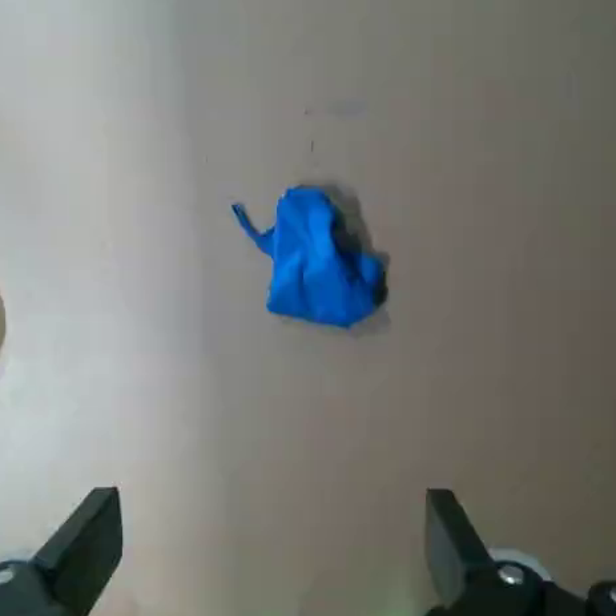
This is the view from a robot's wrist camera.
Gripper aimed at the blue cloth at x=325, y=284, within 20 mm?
no
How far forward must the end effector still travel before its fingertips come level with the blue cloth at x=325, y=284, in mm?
Looks like 402 mm.
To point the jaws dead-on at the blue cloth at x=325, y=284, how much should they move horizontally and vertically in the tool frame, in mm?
Go 28 mm to the right and 40 mm up.
